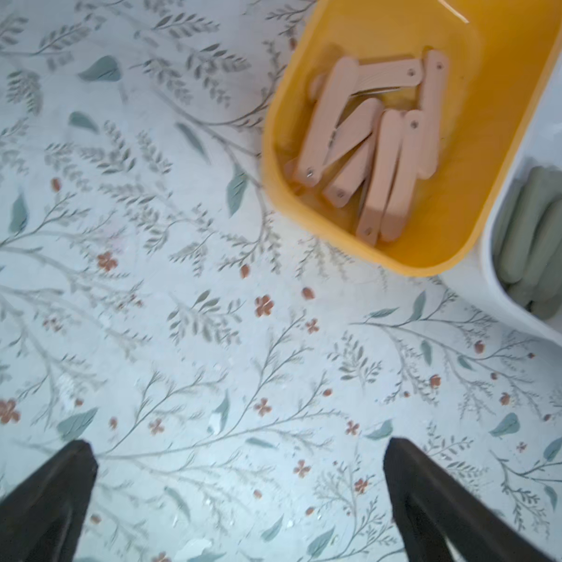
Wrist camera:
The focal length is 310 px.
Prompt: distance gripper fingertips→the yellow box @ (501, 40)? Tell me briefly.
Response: The gap between the jaw tips and the yellow box @ (501, 40) is about 35.7 centimeters.

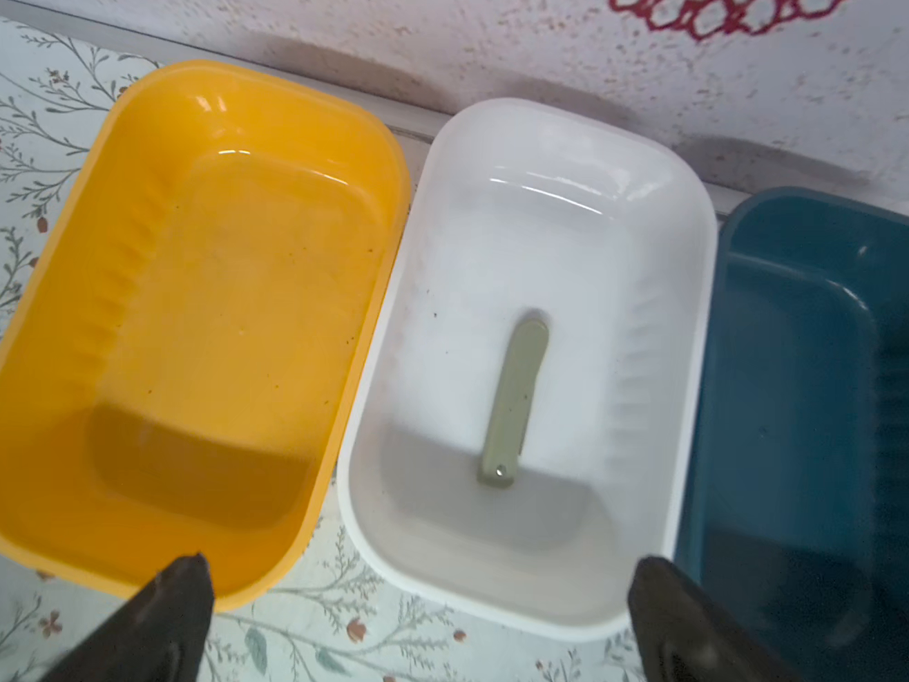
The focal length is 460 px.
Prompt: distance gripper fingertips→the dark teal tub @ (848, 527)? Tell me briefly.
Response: The gap between the jaw tips and the dark teal tub @ (848, 527) is about 33.7 centimeters.

